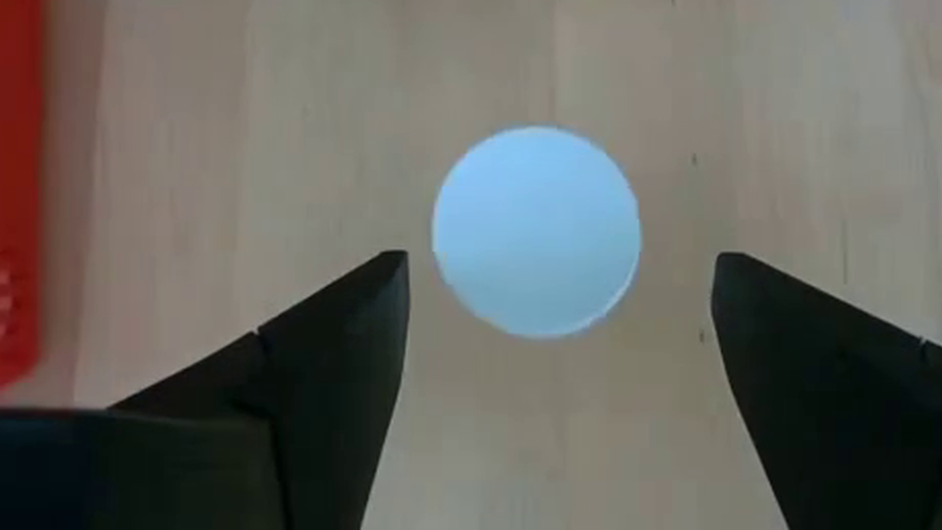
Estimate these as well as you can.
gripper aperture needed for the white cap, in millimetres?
about 36 millimetres
